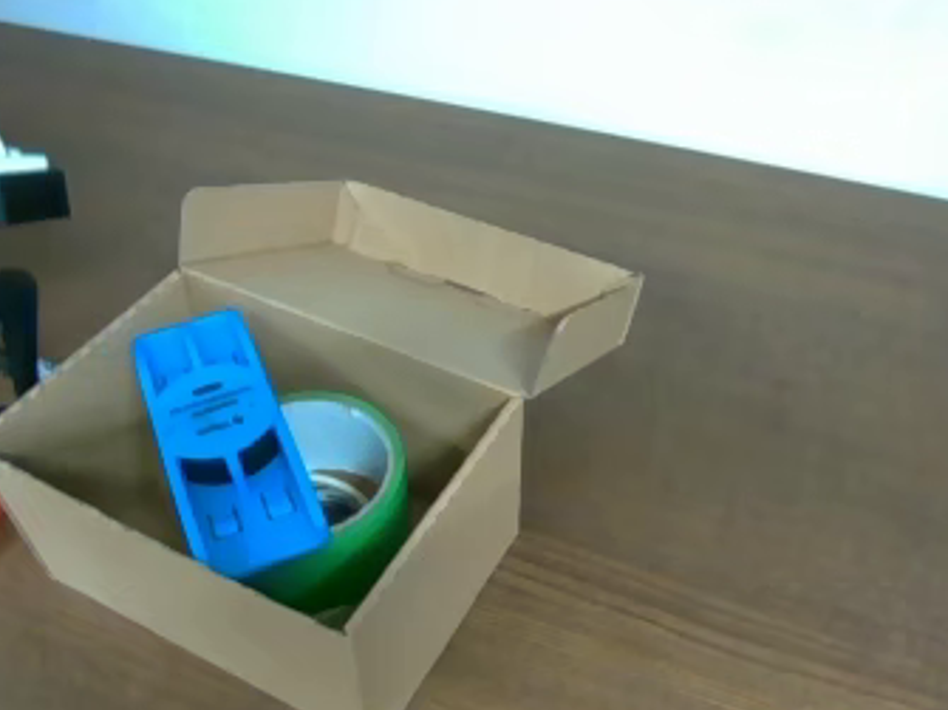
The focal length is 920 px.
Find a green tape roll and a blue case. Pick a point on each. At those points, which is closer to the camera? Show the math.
Green tape roll: pixel (349, 445), depth ≈ 43.3 cm
Blue case: pixel (250, 510), depth ≈ 37.2 cm
Comparison: 37.2 < 43.3
Closer: blue case
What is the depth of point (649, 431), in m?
0.520
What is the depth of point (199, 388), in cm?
39.8
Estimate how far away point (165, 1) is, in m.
0.794
